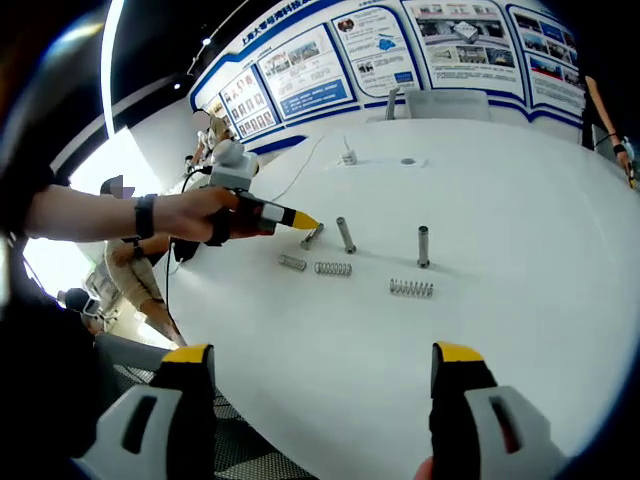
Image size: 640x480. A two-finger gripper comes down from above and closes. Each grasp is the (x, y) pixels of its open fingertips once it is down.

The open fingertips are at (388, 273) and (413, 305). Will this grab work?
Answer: Yes

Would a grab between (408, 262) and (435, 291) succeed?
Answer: No

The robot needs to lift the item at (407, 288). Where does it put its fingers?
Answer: [[385, 283], [438, 289]]

